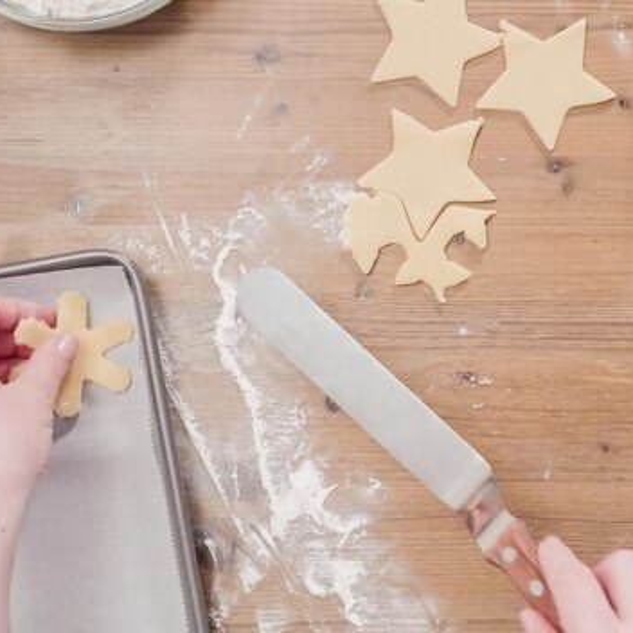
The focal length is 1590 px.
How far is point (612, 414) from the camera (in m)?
0.969
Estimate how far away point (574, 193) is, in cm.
98.6
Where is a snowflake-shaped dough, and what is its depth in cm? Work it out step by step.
Position in the image: (87, 351)
Opposite edges: (56, 303), (114, 392)
Size in the image = √((114 - 56)² + (392 - 303)²) = 106 px
Physical size ≈ 6.4 cm
Depth = focal length · physical size / size in the image = 1590 · 6.4 / 106 = 96.0 cm
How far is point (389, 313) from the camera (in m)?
0.972
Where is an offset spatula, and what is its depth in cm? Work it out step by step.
Position in the image: (396, 423)
Opposite edges: (252, 272), (558, 624)
Size in the image = √((558 - 252)² + (624 - 272)²) = 466 px
Physical size ≈ 27.4 cm
Depth = focal length · physical size / size in the image = 1590 · 27.4 / 466 = 93.5 cm
